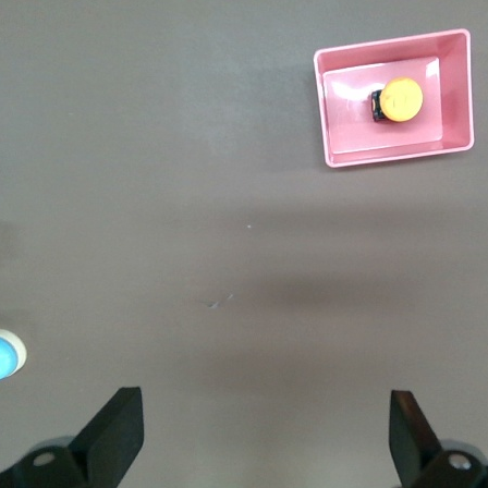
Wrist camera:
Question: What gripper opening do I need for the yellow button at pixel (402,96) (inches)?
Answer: ~1.5 in.

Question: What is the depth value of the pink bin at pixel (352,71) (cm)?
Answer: ~45.5 cm.

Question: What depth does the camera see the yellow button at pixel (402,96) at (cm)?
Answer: ~38.5 cm.

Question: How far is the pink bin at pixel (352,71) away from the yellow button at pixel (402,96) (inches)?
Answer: ~3.7 in.

